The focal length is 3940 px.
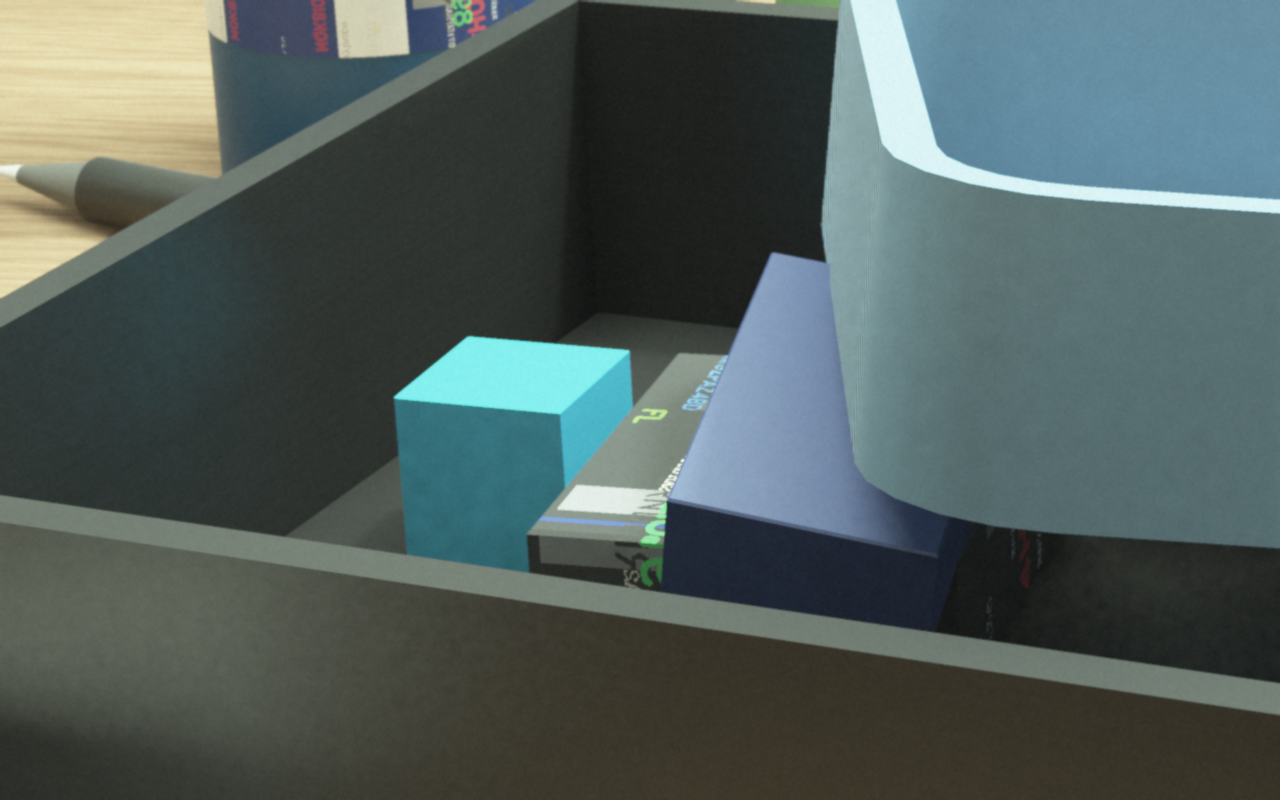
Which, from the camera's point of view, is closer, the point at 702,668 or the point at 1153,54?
the point at 702,668

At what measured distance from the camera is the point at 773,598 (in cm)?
64.4

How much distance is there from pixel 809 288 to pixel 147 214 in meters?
0.304

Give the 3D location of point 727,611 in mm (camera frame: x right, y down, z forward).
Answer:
(12, 29, 546)

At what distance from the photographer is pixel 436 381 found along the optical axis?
0.747m

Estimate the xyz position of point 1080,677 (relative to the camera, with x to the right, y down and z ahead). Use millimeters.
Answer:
(58, 37, 519)

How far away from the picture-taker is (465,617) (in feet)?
1.833

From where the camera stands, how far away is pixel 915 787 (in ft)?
1.753

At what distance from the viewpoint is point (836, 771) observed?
53.9 centimetres

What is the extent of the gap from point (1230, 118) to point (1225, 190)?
14 millimetres

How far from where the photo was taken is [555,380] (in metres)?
0.744

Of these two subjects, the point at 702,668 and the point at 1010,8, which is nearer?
the point at 702,668

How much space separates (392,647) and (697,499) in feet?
0.284

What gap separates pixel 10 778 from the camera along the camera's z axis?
1.997 ft

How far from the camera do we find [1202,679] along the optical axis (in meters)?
0.517

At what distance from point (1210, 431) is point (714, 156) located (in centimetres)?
31.0

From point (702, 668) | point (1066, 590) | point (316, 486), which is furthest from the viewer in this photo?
point (316, 486)

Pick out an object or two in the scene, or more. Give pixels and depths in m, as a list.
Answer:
- block [500, 442]: 0.735 m
